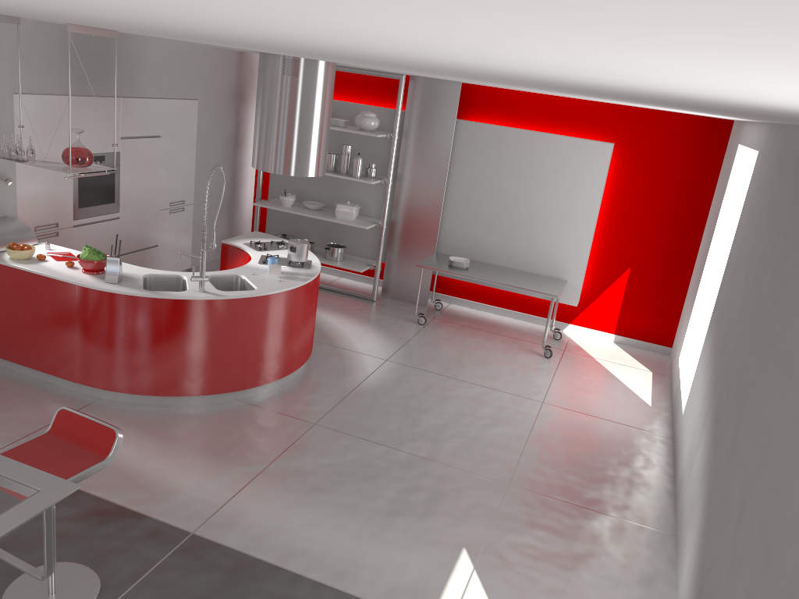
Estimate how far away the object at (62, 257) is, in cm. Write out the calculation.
Edges: (50, 256), (76, 256)
True span ≈ 20.2 cm
Span in pixels = 76 − 50 = 26 px
Focal length ≈ 690 px
Depth = focal length × true span ÷ span in pixels = 690 × 20.2 ÷ 26 = 536.1 cm
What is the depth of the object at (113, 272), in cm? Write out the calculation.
Edges: (115, 257), (112, 283)
True span ≈ 19.1 cm
Span in pixels = √((115 − 112)² + (283 − 257)²) = 26 px
Depth = focal length × true span ÷ span in pixels = 690 × 19.1 ÷ 26 = 506.9 cm
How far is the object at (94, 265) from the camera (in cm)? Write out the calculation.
Edges: (78, 260), (106, 265)
True span ≈ 21.4 cm
Span in pixels = √((106 − 78)² + (265 − 260)²) = 28 px
Depth = focal length × true span ÷ span in pixels = 690 × 21.4 ÷ 28 = 527.4 cm
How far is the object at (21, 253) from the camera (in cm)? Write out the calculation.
Edges: (6, 251), (35, 251)
True span ≈ 22.0 cm
Span in pixels = 35 − 6 = 29 px
Depth = focal length × true span ÷ span in pixels = 690 × 22.0 ÷ 29 = 523.4 cm
